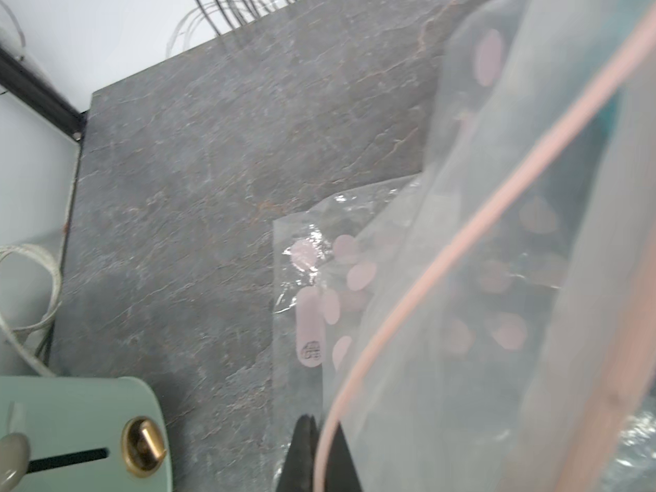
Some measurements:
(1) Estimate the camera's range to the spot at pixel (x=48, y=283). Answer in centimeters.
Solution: 39.6 cm
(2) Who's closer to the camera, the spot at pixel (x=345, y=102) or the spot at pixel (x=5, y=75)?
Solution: the spot at pixel (x=345, y=102)
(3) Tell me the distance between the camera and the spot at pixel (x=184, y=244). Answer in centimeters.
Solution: 36.9 cm
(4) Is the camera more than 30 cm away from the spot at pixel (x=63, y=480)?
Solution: no
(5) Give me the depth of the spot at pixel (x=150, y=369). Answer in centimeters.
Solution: 32.3 cm
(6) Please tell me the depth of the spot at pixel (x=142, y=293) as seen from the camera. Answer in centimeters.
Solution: 36.0 cm
